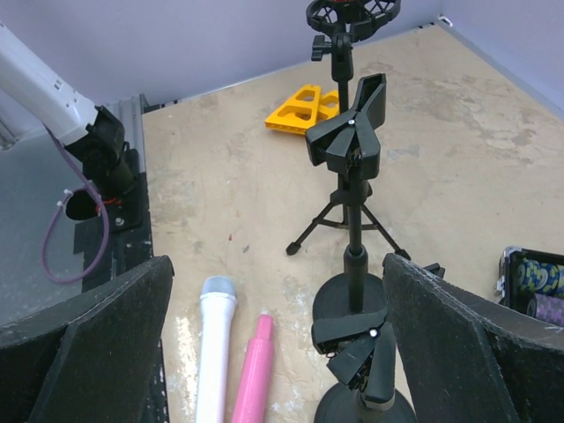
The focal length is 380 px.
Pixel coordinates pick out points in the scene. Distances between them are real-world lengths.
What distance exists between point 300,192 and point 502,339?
0.55m

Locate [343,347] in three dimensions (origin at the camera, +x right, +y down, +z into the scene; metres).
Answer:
(0.031, 0.070, 0.196)

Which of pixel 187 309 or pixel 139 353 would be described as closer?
pixel 139 353

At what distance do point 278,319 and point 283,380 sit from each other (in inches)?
3.00

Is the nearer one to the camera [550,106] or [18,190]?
[550,106]

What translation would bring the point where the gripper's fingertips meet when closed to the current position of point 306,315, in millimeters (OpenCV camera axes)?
(34, 106, 344)

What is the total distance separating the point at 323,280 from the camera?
520 millimetres

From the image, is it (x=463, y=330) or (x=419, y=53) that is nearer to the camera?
(x=463, y=330)

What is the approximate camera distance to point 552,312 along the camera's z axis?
405 millimetres

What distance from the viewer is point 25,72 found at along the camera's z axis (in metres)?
0.49

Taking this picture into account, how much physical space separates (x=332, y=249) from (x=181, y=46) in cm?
57.2

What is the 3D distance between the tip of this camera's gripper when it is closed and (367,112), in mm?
159

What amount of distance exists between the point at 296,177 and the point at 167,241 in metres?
0.23

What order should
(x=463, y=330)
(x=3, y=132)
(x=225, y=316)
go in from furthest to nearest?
(x=3, y=132), (x=225, y=316), (x=463, y=330)

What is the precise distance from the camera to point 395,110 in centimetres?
71.7

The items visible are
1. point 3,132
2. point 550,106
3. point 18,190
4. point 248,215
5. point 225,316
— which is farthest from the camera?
point 3,132

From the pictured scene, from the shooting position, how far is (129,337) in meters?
0.10

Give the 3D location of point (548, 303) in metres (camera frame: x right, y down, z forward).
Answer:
(0.289, 0.100, 0.411)

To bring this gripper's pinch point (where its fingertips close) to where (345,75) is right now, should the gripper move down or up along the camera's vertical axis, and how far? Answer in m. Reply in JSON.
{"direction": "up", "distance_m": 0.156}

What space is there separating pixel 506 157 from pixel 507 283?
25.6 centimetres

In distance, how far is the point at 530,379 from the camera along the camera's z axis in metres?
0.07

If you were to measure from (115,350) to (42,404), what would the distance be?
3.0 cm

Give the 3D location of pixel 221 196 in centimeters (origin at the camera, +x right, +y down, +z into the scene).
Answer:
(-10.3, -2.6, 64.9)

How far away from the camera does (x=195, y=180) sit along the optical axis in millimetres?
682

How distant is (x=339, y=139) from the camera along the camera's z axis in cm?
25.1

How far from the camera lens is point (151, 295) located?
12.1 cm

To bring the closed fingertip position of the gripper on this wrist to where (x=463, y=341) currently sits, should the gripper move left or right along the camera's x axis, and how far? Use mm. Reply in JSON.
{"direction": "right", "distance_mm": 46}
